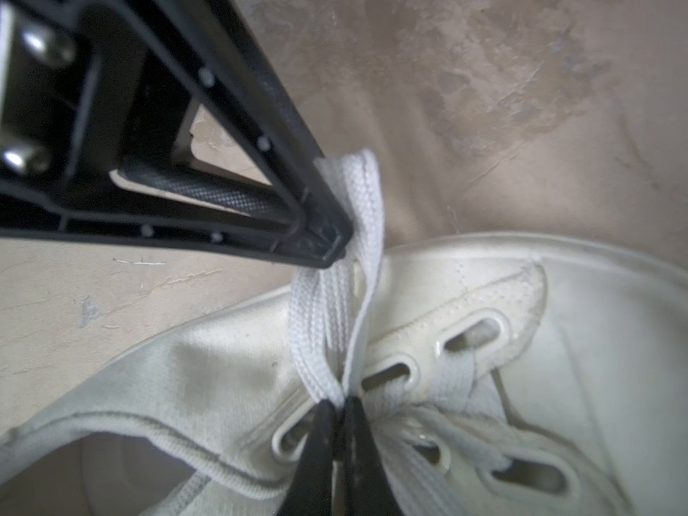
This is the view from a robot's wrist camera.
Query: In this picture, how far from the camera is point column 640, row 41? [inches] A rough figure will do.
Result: 5 inches
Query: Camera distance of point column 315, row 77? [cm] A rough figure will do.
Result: 17 centimeters
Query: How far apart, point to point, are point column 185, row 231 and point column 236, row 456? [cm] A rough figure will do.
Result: 6 centimeters
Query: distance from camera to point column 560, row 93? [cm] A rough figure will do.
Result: 14 centimeters
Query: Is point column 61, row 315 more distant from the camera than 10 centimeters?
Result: Yes
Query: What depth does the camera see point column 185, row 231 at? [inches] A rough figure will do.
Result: 3 inches
